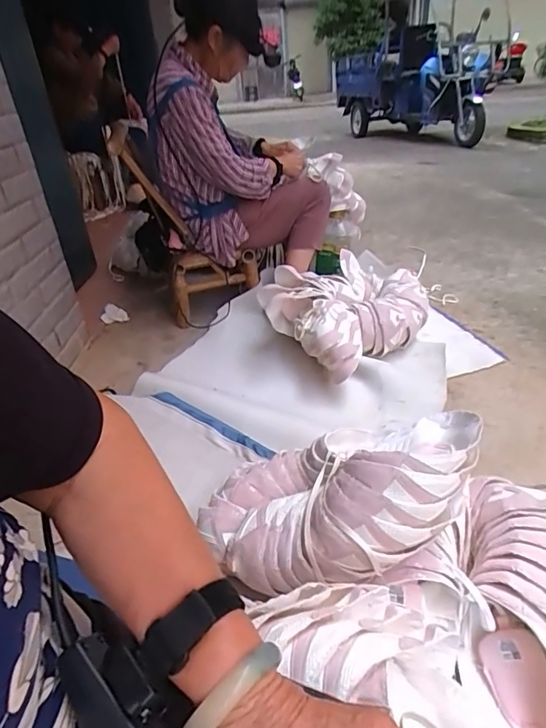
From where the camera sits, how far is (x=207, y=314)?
1576mm

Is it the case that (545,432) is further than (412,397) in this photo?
No

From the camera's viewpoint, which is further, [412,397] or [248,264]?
[248,264]

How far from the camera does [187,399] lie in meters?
1.22

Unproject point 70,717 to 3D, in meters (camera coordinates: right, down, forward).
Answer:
(-0.109, 0.189, 0.254)

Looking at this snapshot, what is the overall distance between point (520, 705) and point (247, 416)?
0.73m

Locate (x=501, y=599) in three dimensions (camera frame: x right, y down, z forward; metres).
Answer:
(0.302, 0.312, 0.629)

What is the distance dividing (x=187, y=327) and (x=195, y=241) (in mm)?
273

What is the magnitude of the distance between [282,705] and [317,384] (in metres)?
1.04

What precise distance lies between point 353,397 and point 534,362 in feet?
1.78

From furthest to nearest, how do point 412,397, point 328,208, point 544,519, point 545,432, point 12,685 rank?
point 328,208
point 412,397
point 545,432
point 544,519
point 12,685

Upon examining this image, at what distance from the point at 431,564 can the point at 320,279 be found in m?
0.94

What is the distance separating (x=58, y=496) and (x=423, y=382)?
1.08m

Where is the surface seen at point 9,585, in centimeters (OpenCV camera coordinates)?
(-11.7, 9.8, 21.1)

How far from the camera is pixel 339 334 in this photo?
1189 mm

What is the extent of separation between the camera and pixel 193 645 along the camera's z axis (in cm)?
25.5

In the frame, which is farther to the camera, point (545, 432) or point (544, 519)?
point (545, 432)

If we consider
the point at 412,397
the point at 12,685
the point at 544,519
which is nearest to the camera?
the point at 12,685

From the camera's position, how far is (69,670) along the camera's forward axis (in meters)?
0.26

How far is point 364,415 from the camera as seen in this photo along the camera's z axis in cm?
117.2

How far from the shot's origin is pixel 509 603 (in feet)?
2.03

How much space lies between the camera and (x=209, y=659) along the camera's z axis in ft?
0.82

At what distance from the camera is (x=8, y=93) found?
1112 mm
